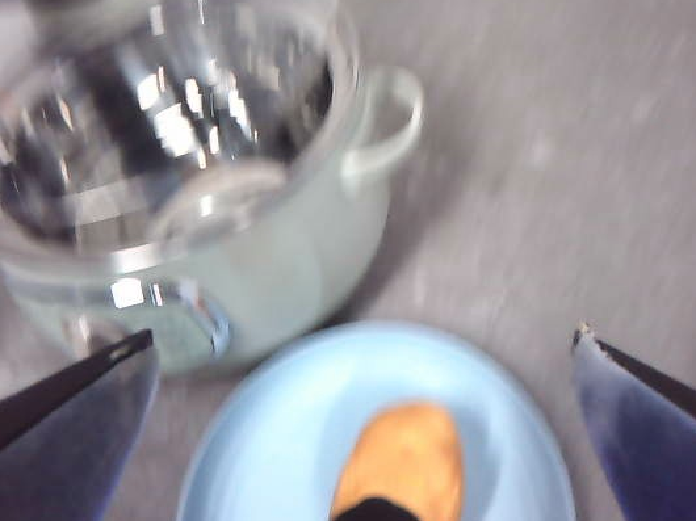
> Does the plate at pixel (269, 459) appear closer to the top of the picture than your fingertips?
No.
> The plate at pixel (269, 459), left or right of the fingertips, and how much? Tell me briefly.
It's 5.5cm left.
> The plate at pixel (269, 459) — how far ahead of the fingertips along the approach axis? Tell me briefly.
15.4cm.
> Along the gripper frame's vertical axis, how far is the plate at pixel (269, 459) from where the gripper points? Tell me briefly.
I'd say 17.2cm down.
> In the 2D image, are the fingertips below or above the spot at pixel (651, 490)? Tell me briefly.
The fingertips appear above the spot at pixel (651, 490) in the 2D image.
